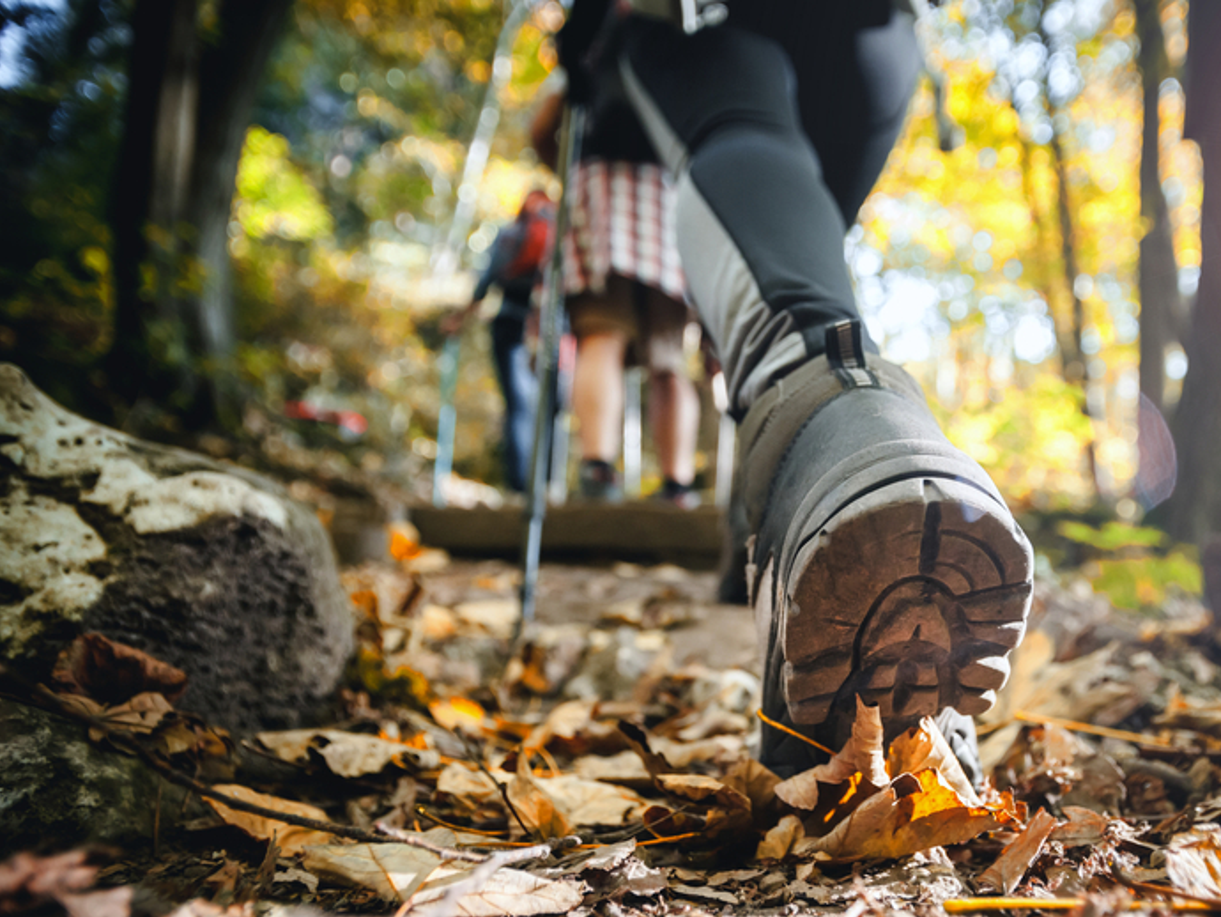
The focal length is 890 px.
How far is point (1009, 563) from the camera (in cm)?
67.5
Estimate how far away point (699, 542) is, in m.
1.944
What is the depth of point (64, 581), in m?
0.801
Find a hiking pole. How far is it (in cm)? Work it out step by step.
Position in the image: (549, 369)
Edge pixels: (512, 645), (570, 103)
Size in pixels = sqrt((570 - 512)**2 + (645 - 103)**2) = 545 px
Physical size ~ 85.0 cm
Depth = focal length * physical size / size in pixels = 890 * 85.0 / 545 = 138.8 cm
